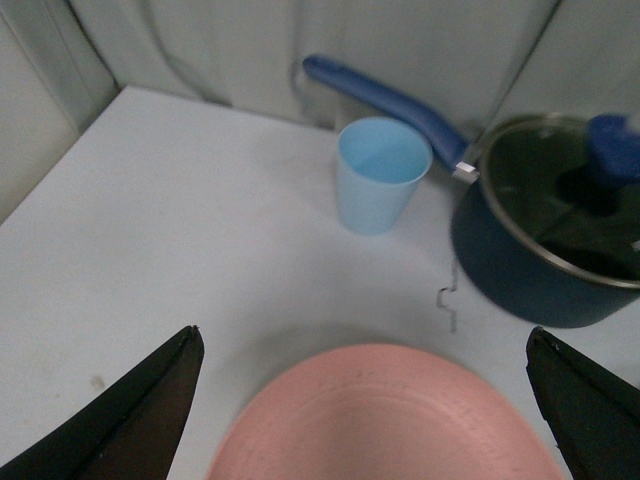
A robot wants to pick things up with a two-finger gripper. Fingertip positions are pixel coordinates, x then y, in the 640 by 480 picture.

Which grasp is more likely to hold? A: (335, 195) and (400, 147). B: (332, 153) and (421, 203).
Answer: B

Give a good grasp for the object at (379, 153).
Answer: [[326, 162], [429, 188]]

